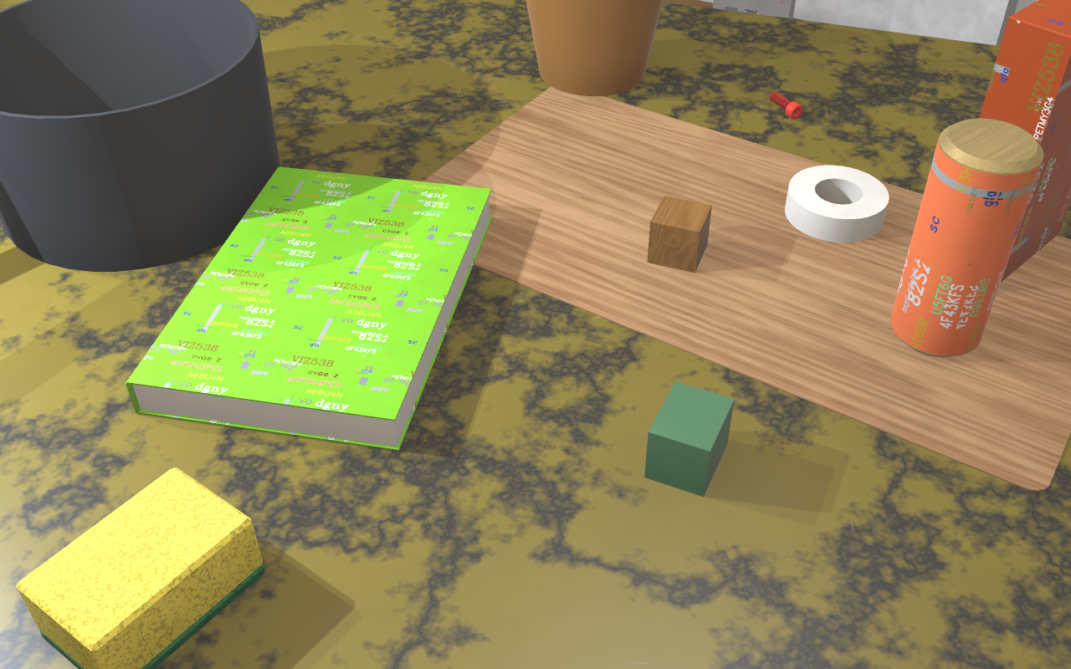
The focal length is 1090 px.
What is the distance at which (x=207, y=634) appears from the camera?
1.652 ft

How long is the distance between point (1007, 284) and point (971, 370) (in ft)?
0.31

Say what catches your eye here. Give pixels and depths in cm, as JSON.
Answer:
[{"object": "sponge", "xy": [144, 576], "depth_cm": 47.9}, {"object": "bolt", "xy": [787, 105], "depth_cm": 85.6}]

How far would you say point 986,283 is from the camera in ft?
1.99

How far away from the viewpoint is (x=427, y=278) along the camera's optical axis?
2.185 ft

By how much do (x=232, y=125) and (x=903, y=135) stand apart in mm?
499

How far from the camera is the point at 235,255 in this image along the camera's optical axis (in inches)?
26.99

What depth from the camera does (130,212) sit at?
27.06 inches

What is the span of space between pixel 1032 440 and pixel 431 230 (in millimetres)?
378

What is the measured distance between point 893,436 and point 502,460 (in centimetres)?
21.4

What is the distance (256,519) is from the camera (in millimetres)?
555

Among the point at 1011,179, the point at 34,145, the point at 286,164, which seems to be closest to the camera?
the point at 1011,179

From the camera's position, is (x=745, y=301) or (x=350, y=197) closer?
(x=745, y=301)

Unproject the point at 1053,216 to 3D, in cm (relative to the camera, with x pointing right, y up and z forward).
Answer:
(33.6, 7.7, 70.7)

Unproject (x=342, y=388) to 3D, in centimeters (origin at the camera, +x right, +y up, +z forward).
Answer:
(-10.5, -2.9, 59.2)

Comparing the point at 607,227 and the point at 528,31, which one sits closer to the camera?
the point at 607,227

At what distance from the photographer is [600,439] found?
0.60 m

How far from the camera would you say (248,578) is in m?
0.52
